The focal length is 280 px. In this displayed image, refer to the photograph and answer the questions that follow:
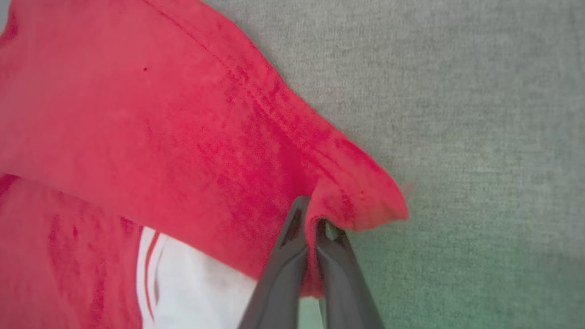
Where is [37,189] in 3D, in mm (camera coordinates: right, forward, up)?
(-163, 183, -16)

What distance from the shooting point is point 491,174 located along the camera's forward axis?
0.096 meters

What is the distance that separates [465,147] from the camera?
10.0cm

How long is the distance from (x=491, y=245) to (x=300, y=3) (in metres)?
0.130

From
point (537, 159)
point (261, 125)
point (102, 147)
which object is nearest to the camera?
point (537, 159)

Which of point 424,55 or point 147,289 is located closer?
point 424,55

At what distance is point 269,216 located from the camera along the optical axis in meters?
0.116

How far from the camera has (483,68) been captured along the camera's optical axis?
10.1 cm

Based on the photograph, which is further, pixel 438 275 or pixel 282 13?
pixel 282 13

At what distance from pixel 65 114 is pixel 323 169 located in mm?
161

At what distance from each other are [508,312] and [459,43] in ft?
0.323

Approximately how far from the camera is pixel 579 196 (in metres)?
0.085

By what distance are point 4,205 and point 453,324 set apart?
27.4 cm

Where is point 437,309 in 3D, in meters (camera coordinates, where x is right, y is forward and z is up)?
(0.051, 0.097, -0.051)

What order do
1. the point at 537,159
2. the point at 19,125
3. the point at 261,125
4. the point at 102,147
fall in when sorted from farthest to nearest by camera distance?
1. the point at 19,125
2. the point at 102,147
3. the point at 261,125
4. the point at 537,159

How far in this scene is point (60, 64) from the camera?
184mm

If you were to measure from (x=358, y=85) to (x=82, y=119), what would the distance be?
0.508 ft

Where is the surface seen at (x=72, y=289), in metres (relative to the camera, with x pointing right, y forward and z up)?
(-0.121, 0.160, -0.069)

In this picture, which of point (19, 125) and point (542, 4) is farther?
point (19, 125)

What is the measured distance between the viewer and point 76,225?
16.6 cm

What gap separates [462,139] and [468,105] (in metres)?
0.013

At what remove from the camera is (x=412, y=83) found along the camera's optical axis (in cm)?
10.9

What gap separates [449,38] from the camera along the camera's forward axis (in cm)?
10.7
